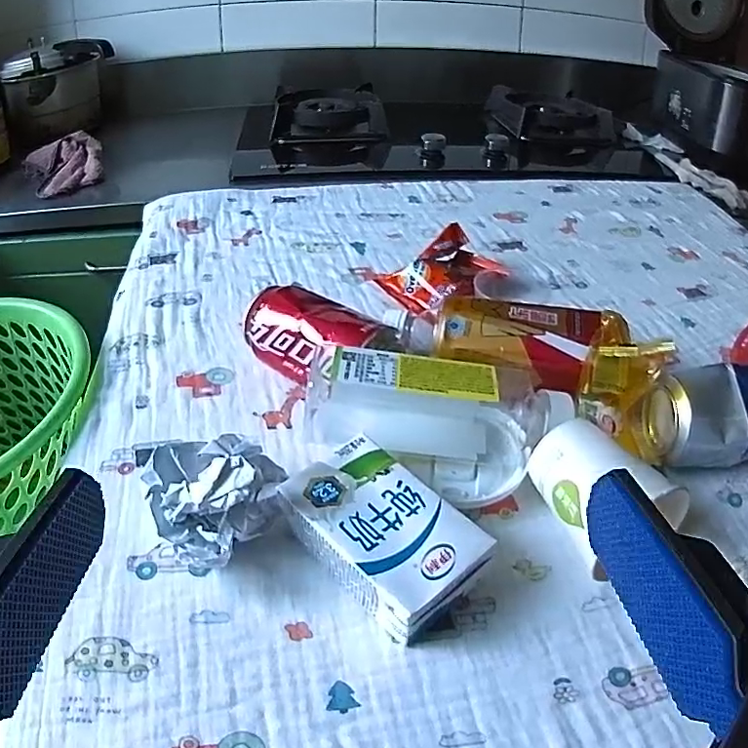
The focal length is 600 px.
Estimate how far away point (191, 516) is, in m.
0.30
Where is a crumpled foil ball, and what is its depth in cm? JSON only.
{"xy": [210, 491], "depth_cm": 28.7}
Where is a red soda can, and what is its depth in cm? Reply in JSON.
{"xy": [297, 334], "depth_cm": 41.4}
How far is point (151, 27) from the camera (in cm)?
113.6
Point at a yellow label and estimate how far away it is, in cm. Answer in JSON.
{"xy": [419, 379], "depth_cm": 34.4}
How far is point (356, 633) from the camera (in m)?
0.28
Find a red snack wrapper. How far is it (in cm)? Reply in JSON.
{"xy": [439, 266], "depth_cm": 53.0}
